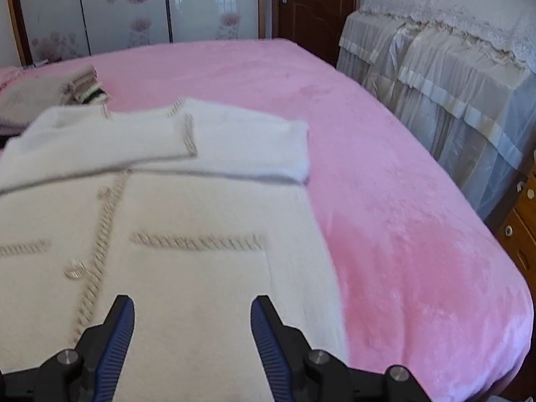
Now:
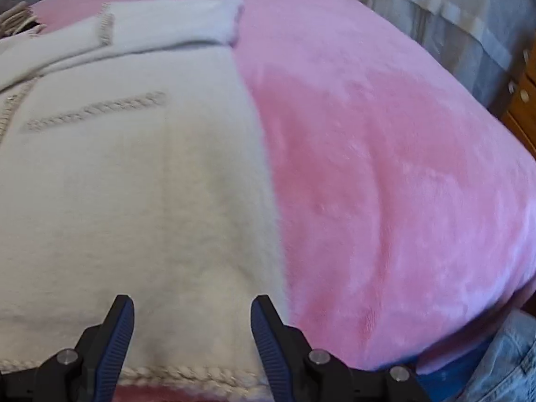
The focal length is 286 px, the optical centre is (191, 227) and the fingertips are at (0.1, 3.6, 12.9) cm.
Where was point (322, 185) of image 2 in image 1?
[371, 326]
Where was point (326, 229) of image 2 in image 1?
[371, 356]
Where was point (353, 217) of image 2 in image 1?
[388, 348]
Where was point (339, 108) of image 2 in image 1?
[385, 261]
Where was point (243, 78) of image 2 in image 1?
[319, 225]
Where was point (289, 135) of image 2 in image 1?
[351, 283]
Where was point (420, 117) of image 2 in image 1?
[440, 265]
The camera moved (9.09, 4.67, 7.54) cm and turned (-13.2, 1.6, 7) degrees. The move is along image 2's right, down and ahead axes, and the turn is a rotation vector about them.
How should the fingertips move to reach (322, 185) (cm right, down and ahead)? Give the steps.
In image 1: (371, 326)
Lens distortion: too large to triangulate
Depth ≈ 16.6 cm
Right of the camera ≈ 8.3 cm
Down from the camera ≈ -2.6 cm
From the fingertips = (right, down, depth) - fingertips = (8.3, -2.6, 16.6) - (0.1, 3.6, 12.9) = (8.2, -6.2, 3.7) cm
Between the fingers? no
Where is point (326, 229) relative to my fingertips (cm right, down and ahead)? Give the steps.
In image 1: (371, 356)
Lens distortion: too large to triangulate
Depth ≈ 15.4 cm
Right of the camera ≈ 7.9 cm
Down from the camera ≈ 0.1 cm
From the fingertips = (right, down, depth) - fingertips = (7.9, 0.1, 15.4) - (0.1, 3.6, 12.9) = (7.8, -3.5, 2.5) cm
Between the fingers? no
